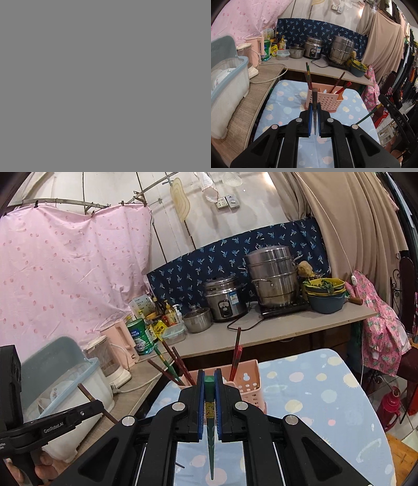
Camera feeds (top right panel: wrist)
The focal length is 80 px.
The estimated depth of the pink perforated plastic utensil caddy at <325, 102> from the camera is 37 cm.
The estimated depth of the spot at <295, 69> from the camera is 67 cm.
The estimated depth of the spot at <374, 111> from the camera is 16 cm.
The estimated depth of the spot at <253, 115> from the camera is 24 cm.
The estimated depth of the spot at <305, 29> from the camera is 94 cm.
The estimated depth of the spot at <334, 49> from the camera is 81 cm.
